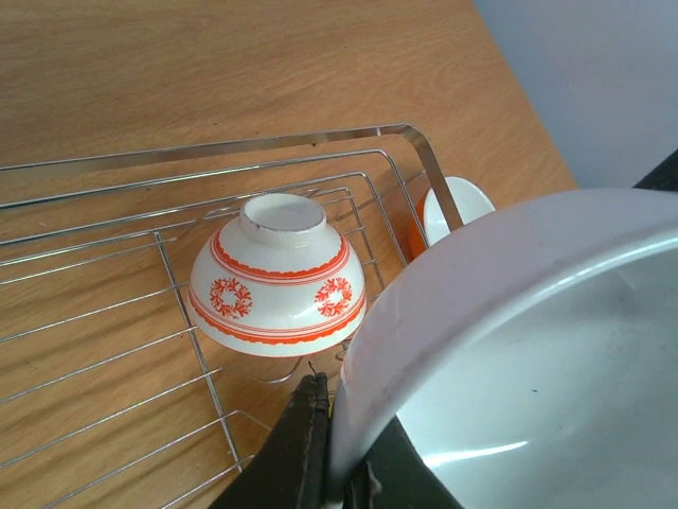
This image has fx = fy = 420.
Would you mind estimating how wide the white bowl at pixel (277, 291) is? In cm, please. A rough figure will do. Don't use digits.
Ten centimetres.
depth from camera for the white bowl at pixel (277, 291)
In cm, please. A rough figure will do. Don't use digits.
Twenty-two centimetres.
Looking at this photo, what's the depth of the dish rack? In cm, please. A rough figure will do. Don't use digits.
Twenty-six centimetres.
